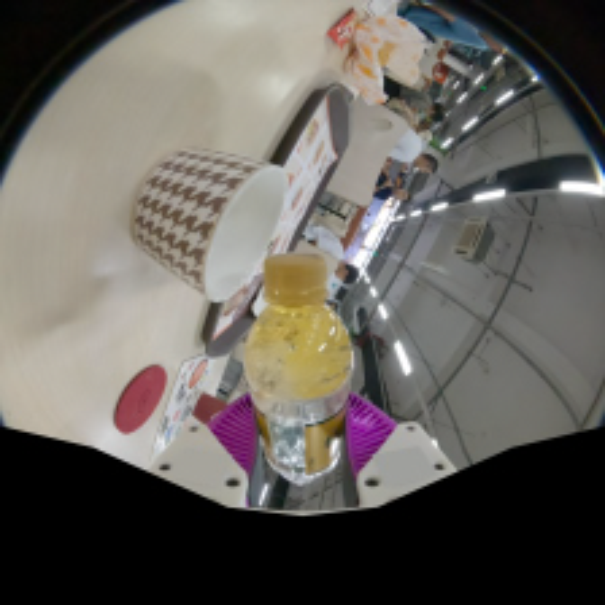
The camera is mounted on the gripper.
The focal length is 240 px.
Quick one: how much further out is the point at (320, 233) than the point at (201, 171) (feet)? 7.8 ft
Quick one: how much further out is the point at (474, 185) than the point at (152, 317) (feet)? 11.1 ft
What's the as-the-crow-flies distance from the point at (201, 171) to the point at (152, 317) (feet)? 0.4 ft
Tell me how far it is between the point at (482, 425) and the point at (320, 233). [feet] 11.2 ft
